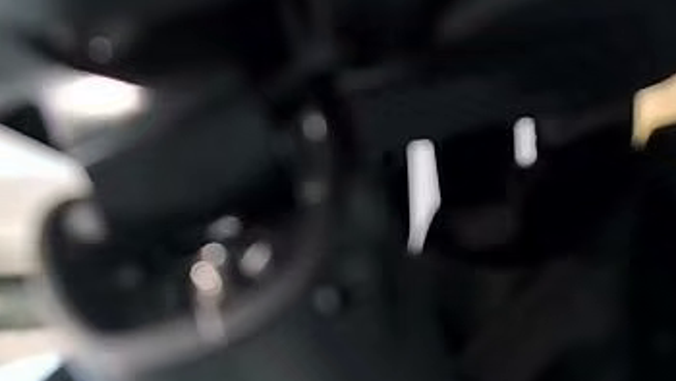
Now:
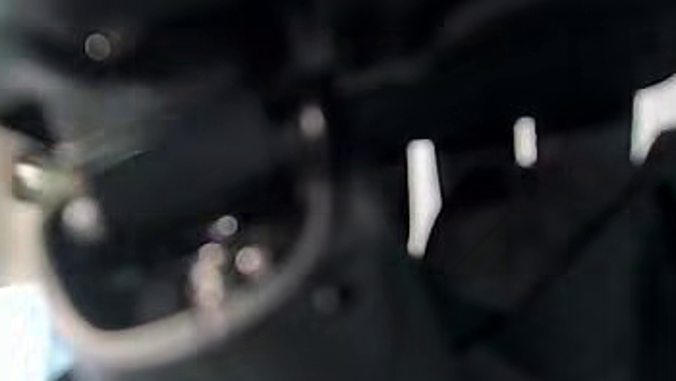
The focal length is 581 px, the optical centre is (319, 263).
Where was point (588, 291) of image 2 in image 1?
moved
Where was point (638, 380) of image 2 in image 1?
moved
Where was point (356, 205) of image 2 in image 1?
on the gripper
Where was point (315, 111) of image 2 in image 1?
moved
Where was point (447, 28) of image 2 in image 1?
on the gripper
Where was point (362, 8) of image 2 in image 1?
on the gripper
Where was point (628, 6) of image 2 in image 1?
on the gripper
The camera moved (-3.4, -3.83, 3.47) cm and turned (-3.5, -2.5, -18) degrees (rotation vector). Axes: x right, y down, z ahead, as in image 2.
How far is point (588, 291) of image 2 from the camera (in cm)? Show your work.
Same point in image 1: it moved, so can't triangulate
Depth by eye ~ 9.5 cm
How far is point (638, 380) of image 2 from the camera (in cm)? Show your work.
Same point in image 1: it moved, so can't triangulate
Depth by eye ~ 9.1 cm
